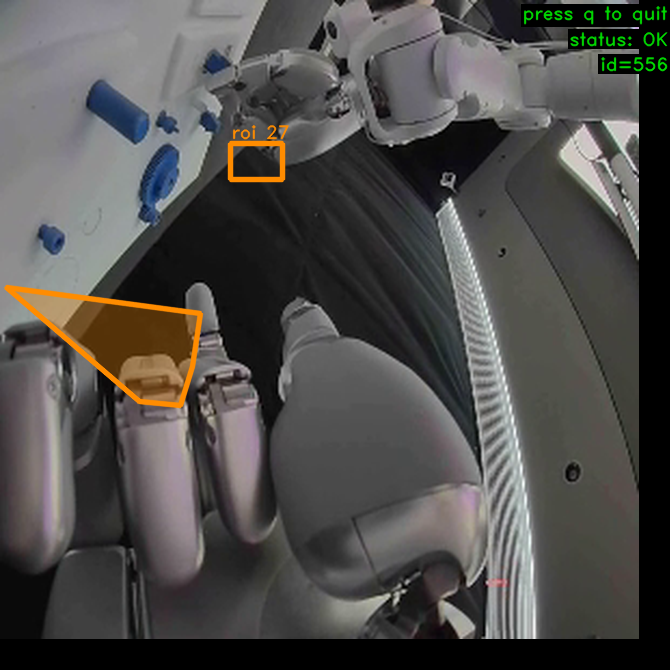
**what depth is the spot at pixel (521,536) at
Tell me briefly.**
Roughly 0.96 metres from the viewpoint.

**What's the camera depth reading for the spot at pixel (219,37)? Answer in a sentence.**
I'd estimate 0.22 metres.

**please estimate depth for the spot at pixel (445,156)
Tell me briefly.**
Maybe 2.67 metres.

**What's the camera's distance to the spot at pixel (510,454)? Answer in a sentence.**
Its depth is about 1.20 metres.

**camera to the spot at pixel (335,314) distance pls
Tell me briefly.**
Looks like 1.01 metres.

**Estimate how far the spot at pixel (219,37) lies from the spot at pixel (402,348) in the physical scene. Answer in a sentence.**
My estimate is 1.12 metres.

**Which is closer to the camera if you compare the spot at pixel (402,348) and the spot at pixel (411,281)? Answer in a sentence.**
The spot at pixel (402,348) is nearer the lens.

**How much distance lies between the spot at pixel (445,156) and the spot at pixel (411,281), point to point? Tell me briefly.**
Close to 1.76 metres.

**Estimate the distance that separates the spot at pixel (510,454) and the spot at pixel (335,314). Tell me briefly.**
Approximately 1.05 metres.

